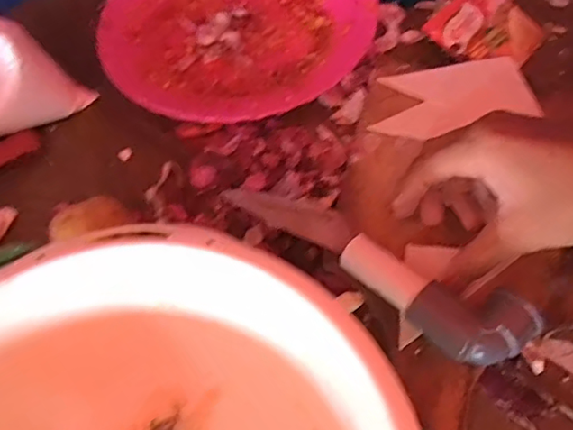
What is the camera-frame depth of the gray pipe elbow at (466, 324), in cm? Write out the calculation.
Edge pixels: (404, 314), (541, 333)
Actual size parallel to the image plane ≈ 7.7 cm
Apparent size = √((541 − 404)² + (333 − 314)²) = 138 px
Focal length ≈ 560 px
Distance = focal length × actual size / apparent size = 560 × 7.7 / 138 = 31.2 cm
